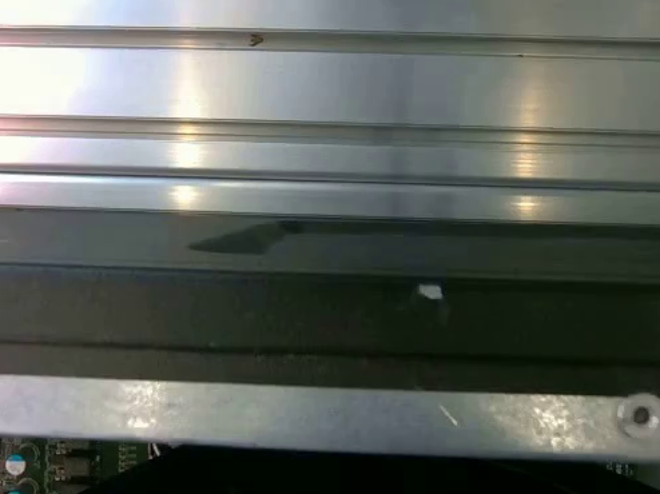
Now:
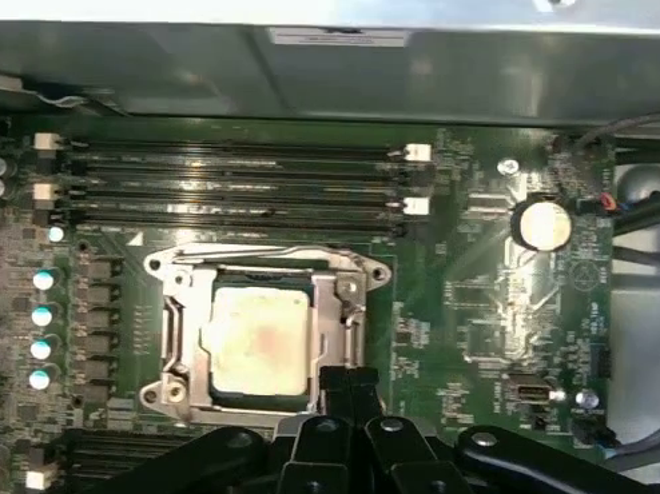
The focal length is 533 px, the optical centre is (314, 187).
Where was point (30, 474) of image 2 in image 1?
out of view
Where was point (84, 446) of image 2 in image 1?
out of view
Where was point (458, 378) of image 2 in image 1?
out of view
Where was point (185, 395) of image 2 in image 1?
out of view
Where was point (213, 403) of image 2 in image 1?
out of view
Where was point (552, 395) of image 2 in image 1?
out of view
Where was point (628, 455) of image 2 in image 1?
out of view
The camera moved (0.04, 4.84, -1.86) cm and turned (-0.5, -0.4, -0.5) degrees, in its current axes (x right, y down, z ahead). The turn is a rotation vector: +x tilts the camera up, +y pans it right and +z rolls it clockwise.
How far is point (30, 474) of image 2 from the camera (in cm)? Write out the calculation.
Same point in image 1: out of view, so can't triangulate
Depth ~ 20.6 cm
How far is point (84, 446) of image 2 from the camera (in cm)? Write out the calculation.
Same point in image 1: out of view, so can't triangulate
Depth ~ 22.0 cm
